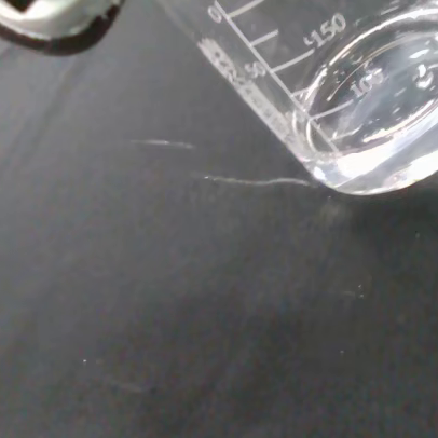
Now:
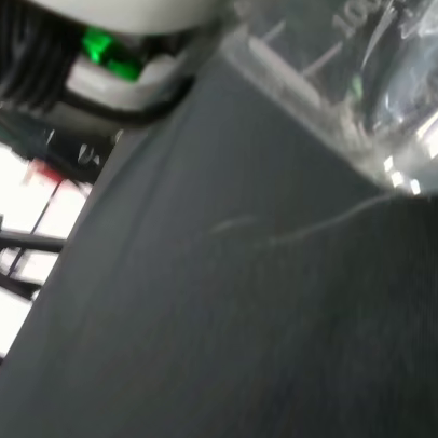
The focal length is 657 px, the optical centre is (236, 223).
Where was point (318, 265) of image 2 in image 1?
[240, 211]
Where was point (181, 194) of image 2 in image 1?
[114, 88]
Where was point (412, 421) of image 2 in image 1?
[287, 338]
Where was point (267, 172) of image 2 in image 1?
[205, 108]
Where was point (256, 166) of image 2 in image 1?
[195, 97]
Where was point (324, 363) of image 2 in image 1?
[233, 285]
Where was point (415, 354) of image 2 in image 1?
[298, 298]
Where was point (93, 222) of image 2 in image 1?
[2, 69]
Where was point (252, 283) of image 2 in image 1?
[182, 204]
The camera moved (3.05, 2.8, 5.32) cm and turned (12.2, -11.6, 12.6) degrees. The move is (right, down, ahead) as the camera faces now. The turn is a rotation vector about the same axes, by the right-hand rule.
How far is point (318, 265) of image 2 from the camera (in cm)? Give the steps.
Match in image 1: (240, 211)
Lens distortion: small
Corrected for the turn = (240, 211) rotated by (-12.2, 11.6, -12.6) degrees = (389, 337)
Parallax in y = 337 − 265 = 72 px
Pixels from centre = 337 − 223 = 114 px
Depth = (focal length × move down − pixels from centre × move ahead) / parallax = (657 × 2.8 − 114 × 5.32) / 72 = (1839.6 − 606.48) / 72 = 1233.12 / 72 = 17.1 cm
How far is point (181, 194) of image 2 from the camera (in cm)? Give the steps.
Match in image 1: (114, 88)
Lens distortion: small
Corrected for the turn = (114, 88) rotated by (-12.2, 11.6, -12.6) degrees = (238, 245)
Parallax in x = 238 − 181 = 57 px
Pixels from centre = 238 − 236 = 2 px
Depth = (focal length × move right − pixels from centre × move ahead) / parallax = (657 × 3.05 − 2 × 5.32) / 57 = (2003.85 − 10.64) / 57 = 1993.21 / 57 = 35.0 cm
